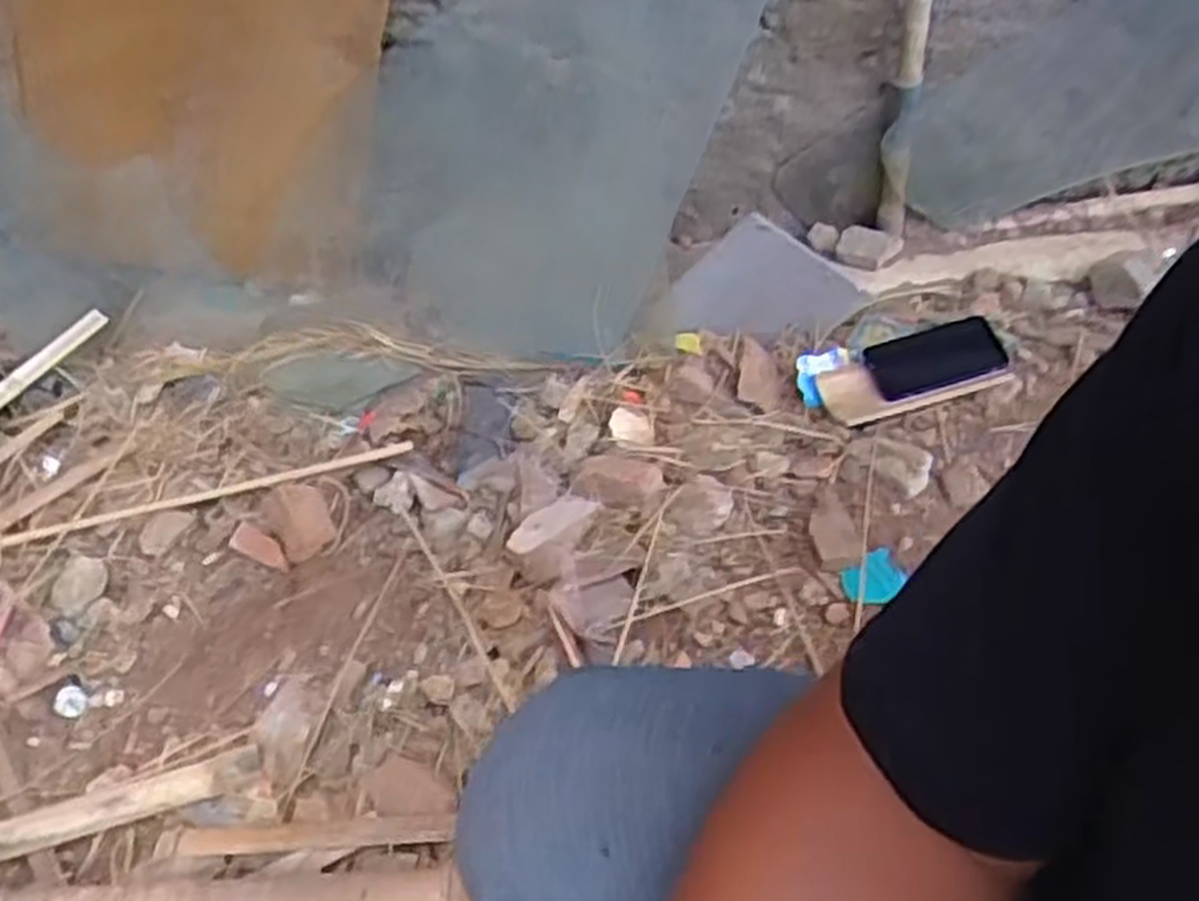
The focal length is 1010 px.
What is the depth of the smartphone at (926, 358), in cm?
114.0
